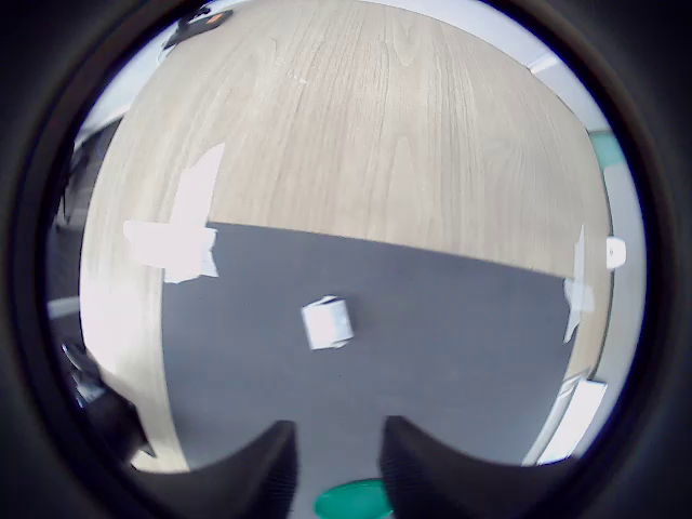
the terminal at (327, 322) est. width	2.6 cm
distance from camera to the green lid at (356, 500)	18.4 cm
measured depth of the terminal at (327, 322)	17.4 cm
Euclidean distance the terminal at (327, 322) to the green lid at (356, 500)	18.2 cm
